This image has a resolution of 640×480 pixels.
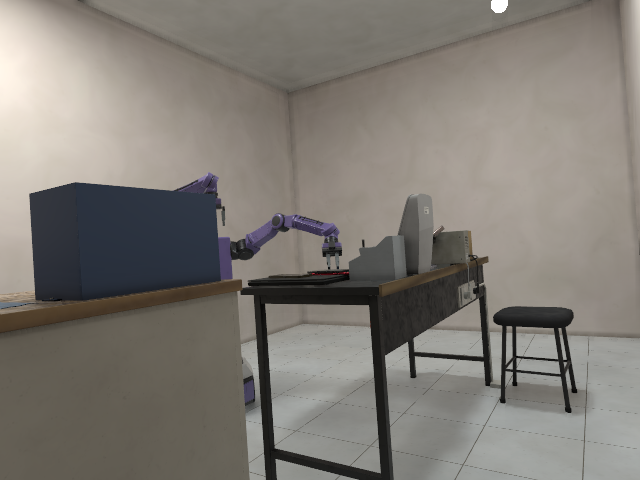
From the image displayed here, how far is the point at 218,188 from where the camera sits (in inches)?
159.87

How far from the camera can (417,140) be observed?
4291 millimetres

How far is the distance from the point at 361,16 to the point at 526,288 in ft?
8.77

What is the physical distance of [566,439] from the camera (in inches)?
72.28

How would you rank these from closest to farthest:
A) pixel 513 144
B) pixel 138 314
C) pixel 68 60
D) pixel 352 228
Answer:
pixel 138 314
pixel 68 60
pixel 513 144
pixel 352 228

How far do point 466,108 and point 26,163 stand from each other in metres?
3.52

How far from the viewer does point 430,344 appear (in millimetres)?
3654

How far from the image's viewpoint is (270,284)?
1567 mm

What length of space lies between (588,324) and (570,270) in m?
0.46

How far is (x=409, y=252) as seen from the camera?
1.60 metres

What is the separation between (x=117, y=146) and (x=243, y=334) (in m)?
2.03

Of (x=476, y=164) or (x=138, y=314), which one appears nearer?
(x=138, y=314)

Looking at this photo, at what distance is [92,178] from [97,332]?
2714 mm

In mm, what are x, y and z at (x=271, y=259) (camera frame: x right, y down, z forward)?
(-517, 208, 4654)

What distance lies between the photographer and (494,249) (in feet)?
12.91

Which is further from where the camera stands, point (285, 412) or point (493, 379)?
point (493, 379)

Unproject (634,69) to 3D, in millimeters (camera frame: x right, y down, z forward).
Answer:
(1995, -1082, 2771)

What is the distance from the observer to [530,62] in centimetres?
374.5

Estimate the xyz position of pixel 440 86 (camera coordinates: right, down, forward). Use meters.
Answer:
(1.147, -1.461, 4.159)

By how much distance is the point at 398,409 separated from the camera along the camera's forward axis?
2.29 metres

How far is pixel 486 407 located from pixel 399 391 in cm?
50.7

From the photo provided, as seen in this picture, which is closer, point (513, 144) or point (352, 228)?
point (513, 144)

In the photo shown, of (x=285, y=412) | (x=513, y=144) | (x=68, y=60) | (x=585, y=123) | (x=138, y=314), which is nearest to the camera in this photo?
(x=138, y=314)
